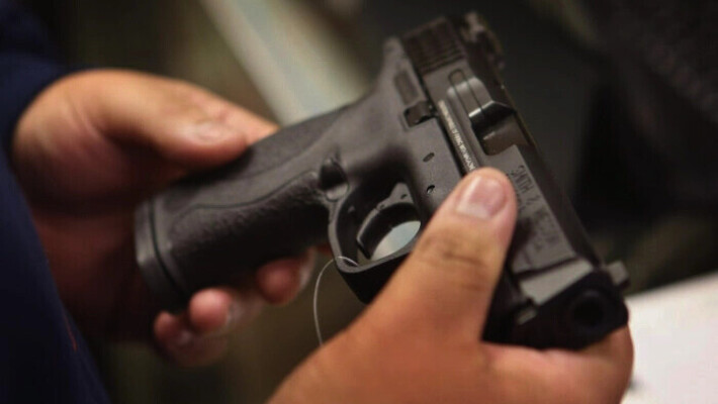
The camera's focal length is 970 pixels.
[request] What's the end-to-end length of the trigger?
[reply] 2.6 centimetres
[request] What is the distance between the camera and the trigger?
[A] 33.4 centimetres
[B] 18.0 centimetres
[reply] A
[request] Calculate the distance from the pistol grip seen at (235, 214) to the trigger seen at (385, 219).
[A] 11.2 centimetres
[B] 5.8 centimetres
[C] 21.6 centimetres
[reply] B
